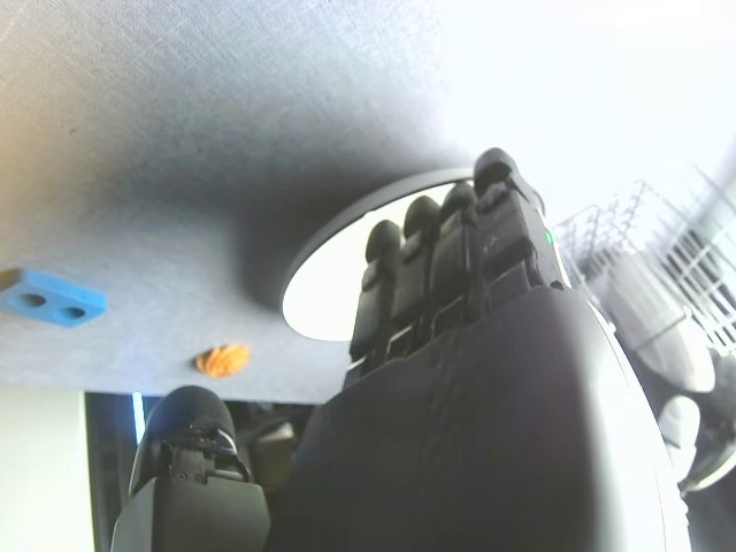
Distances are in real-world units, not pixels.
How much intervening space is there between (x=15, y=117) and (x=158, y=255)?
0.086 m

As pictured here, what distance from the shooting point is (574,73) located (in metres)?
0.199

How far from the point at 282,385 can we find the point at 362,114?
0.376 meters

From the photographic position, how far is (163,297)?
0.224 m

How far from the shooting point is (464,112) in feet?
0.626

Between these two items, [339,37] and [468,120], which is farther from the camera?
[468,120]

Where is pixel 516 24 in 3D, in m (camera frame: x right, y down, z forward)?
(0.053, -0.115, 0.161)

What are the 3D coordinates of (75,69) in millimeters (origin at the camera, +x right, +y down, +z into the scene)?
(-96, -67, 111)

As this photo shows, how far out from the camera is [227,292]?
0.246m

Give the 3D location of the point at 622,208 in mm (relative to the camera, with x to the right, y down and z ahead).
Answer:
(236, -87, 389)

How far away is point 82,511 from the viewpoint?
43.3 cm

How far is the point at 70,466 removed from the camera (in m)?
0.449

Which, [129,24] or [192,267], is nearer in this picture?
[129,24]

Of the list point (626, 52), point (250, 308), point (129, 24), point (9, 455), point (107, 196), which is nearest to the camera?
point (129, 24)

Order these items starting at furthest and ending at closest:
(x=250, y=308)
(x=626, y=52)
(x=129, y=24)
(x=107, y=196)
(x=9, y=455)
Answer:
(x=9, y=455), (x=250, y=308), (x=626, y=52), (x=107, y=196), (x=129, y=24)

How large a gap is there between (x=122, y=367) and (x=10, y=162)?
0.192m

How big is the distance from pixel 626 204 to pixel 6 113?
0.444 metres

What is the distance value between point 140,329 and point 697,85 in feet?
1.340

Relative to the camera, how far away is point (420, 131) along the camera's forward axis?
0.623 feet

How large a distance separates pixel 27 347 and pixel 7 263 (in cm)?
8.2

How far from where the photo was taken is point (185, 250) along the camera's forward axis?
0.197 meters

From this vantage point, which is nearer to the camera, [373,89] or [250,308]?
[373,89]

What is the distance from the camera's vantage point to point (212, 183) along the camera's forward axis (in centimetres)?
16.8
